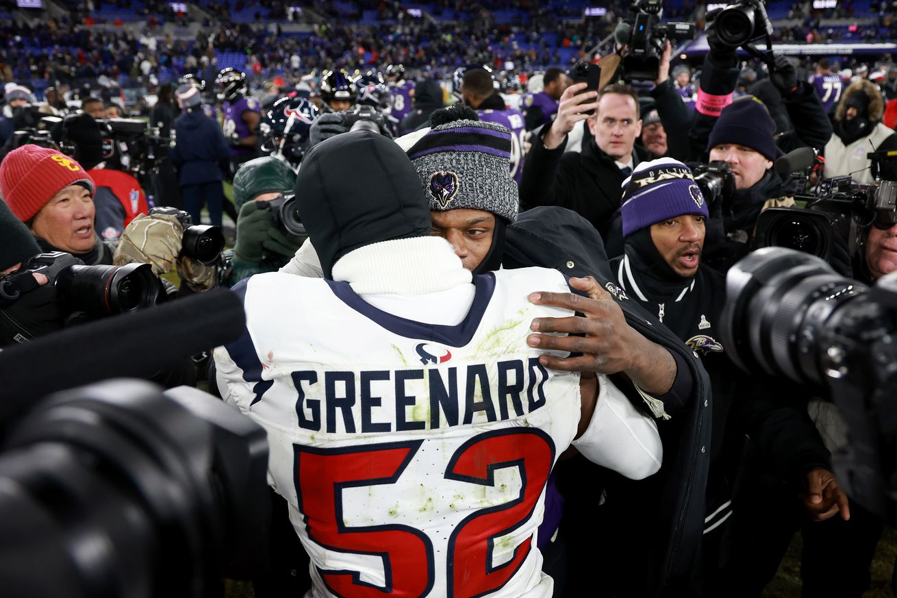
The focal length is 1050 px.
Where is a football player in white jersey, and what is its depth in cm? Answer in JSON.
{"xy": [413, 393], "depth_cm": 168.7}
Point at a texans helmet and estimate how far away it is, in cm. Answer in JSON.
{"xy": [288, 129], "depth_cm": 430.7}
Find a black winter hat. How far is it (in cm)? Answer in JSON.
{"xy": [359, 196], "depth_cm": 173.8}
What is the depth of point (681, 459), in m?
2.05
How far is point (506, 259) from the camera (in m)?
2.16
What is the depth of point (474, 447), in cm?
172.9
